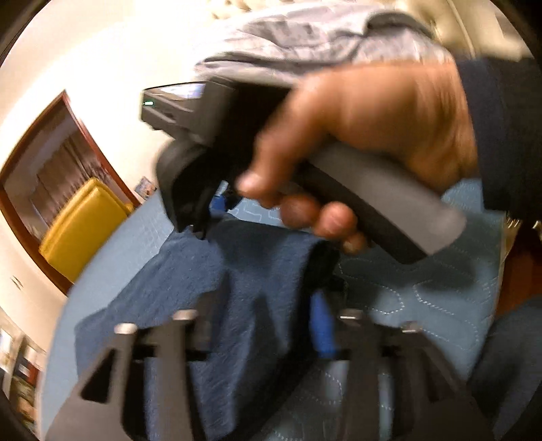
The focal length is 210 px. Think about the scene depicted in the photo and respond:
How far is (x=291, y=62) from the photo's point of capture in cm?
43.2

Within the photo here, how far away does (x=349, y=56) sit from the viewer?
38.8 cm

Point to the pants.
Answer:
(251,283)

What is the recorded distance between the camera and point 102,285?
1.425ft

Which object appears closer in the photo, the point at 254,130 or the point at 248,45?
the point at 254,130

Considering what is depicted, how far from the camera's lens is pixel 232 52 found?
42.9cm

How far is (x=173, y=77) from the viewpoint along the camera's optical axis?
1.75 meters

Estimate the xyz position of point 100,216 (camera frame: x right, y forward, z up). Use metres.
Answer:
(-1.327, 1.245, 0.070)

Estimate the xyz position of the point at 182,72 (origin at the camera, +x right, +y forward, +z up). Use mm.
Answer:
(-998, 1760, 1737)

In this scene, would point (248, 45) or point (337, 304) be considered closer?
point (337, 304)

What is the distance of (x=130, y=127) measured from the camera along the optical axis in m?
1.77

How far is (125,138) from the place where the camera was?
1.79 meters

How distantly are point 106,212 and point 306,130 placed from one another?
1782 mm

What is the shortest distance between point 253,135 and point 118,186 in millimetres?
2419

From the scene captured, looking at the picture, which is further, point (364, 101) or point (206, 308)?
point (206, 308)

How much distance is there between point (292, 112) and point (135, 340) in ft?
0.35

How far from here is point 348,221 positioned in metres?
0.09

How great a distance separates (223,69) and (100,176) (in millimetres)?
3908
